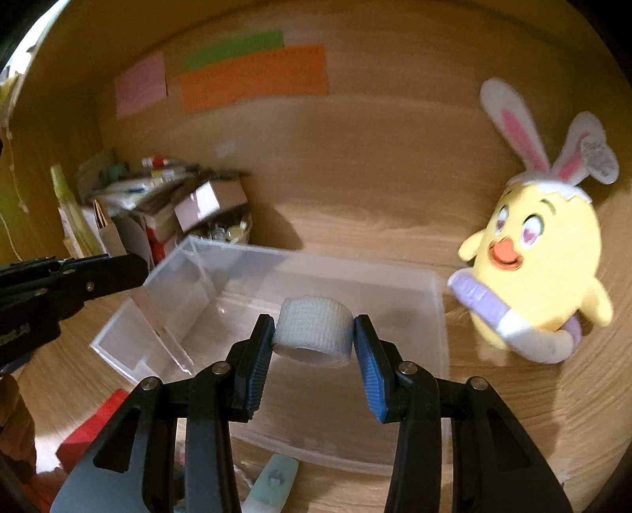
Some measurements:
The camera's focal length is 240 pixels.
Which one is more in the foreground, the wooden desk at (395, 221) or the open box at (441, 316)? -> Pretty sure it's the open box.
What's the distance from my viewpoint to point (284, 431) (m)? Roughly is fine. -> Depth: 0.16 m.
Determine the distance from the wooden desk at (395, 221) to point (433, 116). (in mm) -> It's about 140 mm.
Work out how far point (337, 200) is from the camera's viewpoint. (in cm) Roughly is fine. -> Looks like 30 cm.
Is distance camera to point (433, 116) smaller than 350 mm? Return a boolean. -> true
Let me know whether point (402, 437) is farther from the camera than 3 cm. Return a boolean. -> true
